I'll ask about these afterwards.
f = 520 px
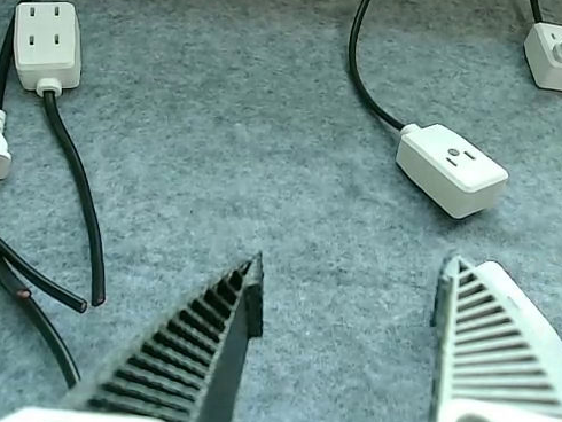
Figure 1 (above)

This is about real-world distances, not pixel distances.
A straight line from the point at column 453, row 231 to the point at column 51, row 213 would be 183 millimeters long.
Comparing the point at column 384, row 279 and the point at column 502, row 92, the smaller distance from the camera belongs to the point at column 384, row 279.
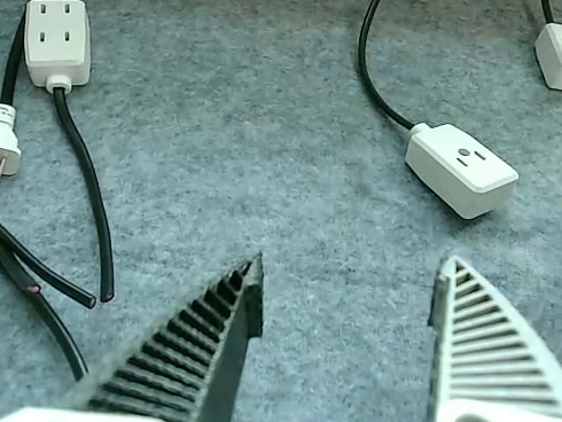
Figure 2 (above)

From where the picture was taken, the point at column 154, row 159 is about 248 millimeters away.
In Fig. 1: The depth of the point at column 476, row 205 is 242 millimeters.
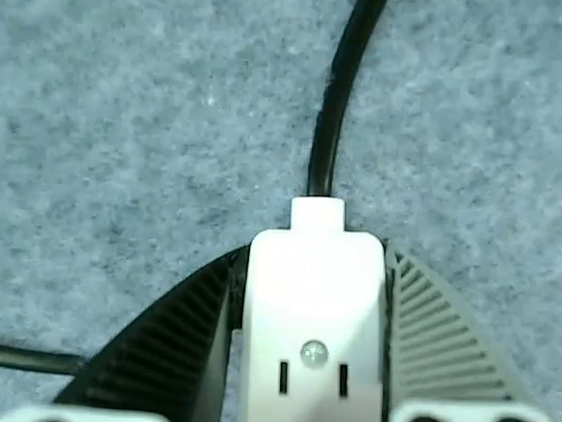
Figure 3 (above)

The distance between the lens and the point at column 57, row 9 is 94 millimeters.
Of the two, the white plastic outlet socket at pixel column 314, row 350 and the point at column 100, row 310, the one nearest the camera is the white plastic outlet socket at pixel column 314, row 350.
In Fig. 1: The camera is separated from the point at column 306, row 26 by 337 millimeters.
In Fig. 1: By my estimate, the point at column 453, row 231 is 247 millimeters from the camera.
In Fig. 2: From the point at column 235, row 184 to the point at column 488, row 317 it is 160 millimeters.
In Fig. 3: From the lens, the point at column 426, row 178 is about 113 millimeters away.
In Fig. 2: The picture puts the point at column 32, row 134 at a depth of 249 millimeters.
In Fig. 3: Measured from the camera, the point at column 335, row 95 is 100 millimeters away.
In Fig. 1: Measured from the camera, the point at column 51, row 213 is 225 millimeters away.
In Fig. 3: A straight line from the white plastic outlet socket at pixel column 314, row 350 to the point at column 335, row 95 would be 51 millimeters long.
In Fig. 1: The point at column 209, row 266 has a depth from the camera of 219 millimeters.
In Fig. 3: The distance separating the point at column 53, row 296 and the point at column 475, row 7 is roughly 115 millimeters.
